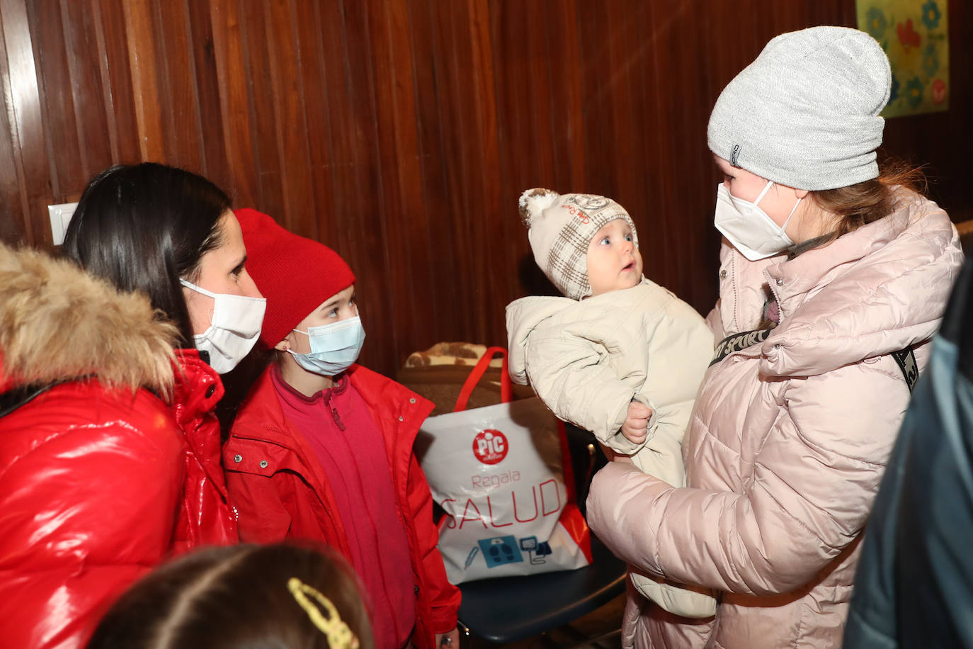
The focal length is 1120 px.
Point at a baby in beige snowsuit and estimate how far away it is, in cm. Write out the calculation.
Location: (609, 346)
Opposite edges: (554, 192), (702, 615)
Span in the image = √((702 - 554)² + (615 - 192)²) = 448 px
Real span ≈ 73.2 cm
Depth = focal length · real span / span in the image = 1120 · 73.2 / 448 = 183.0 cm
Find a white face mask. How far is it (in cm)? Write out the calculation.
Location: (229, 328)
Opposite edges: (222, 373), (234, 295)
Span in the image = √((234 - 222)² + (373 - 295)²) = 79 px
Real span ≈ 11.7 cm
Depth = focal length · real span / span in the image = 1120 · 11.7 / 79 = 165.9 cm
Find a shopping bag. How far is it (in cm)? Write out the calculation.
Location: (503, 485)
Opposite edges: (470, 373), (528, 573)
Span in the image = √((528 - 470)² + (573 - 373)²) = 208 px
Real span ≈ 41.2 cm
Depth = focal length · real span / span in the image = 1120 · 41.2 / 208 = 221.8 cm
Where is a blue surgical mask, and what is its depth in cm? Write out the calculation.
Location: (332, 346)
Opposite edges: (299, 365), (364, 328)
Span in the image = √((364 - 299)² + (365 - 328)²) = 75 px
Real span ≈ 12.7 cm
Depth = focal length · real span / span in the image = 1120 · 12.7 / 75 = 189.7 cm
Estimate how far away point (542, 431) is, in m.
2.213
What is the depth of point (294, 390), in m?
1.928
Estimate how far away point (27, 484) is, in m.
1.240
